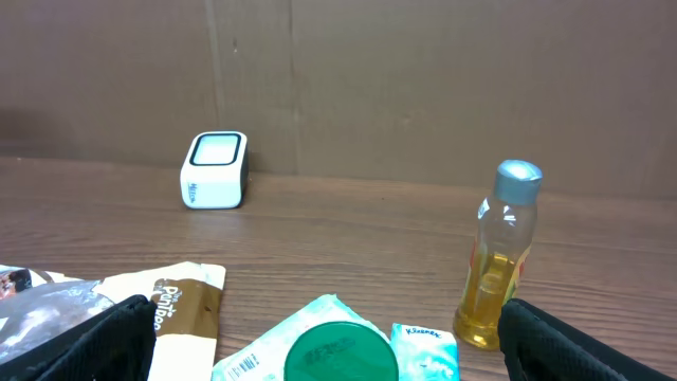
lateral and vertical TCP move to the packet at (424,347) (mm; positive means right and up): [+70, -155]
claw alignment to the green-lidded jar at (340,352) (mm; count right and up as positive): [+2, -90]
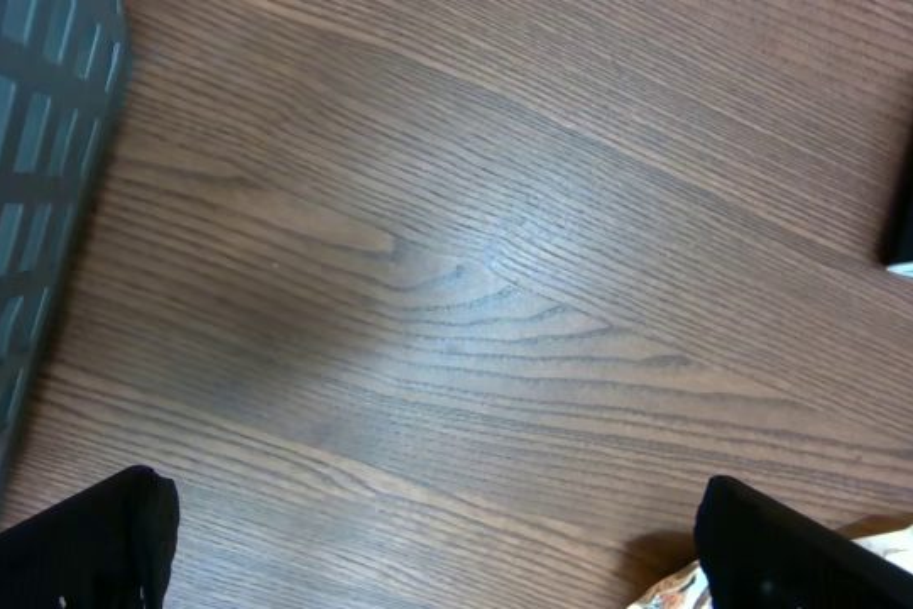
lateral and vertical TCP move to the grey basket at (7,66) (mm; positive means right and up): [-115, +66]
